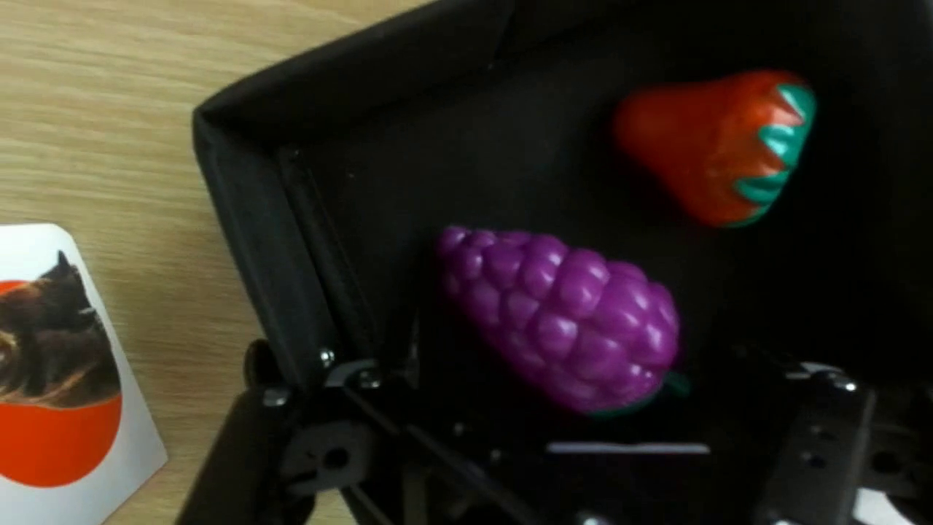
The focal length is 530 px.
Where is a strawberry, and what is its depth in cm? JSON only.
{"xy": [714, 133], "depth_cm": 14.4}
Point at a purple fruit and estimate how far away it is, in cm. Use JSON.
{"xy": [565, 307], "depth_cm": 14.3}
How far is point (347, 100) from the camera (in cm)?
14.6
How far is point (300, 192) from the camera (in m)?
0.17
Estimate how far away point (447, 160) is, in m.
0.18
